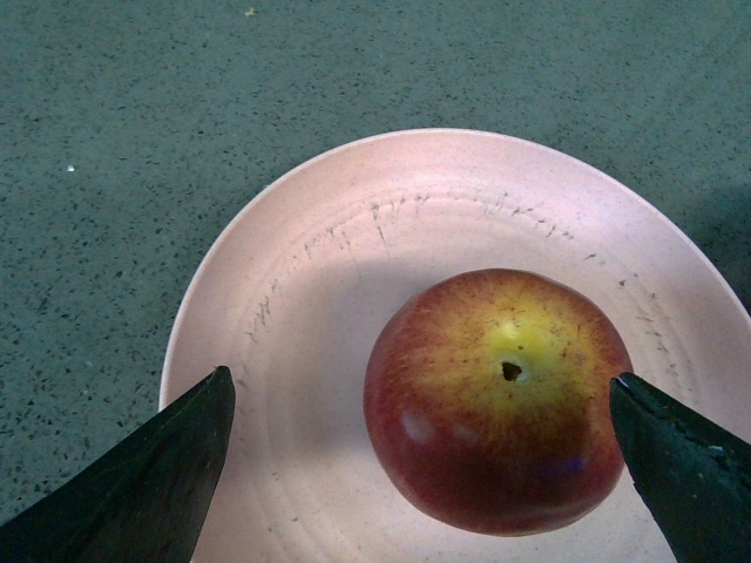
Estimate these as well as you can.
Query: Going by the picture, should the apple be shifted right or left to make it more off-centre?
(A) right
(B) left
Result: A
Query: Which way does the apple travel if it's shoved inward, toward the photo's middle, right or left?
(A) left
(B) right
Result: A
